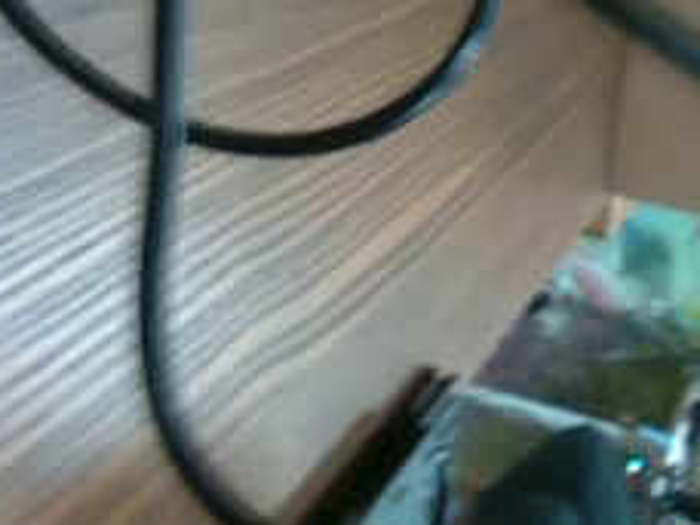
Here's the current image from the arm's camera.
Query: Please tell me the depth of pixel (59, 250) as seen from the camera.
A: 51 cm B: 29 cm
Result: B
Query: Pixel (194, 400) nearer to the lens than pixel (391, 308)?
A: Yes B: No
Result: A
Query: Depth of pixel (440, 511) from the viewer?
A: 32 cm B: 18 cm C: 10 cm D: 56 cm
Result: D
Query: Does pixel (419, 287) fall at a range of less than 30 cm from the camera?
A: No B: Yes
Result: A
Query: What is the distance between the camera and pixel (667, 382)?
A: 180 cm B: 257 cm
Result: B
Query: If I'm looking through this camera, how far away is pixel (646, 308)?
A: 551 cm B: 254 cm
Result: B
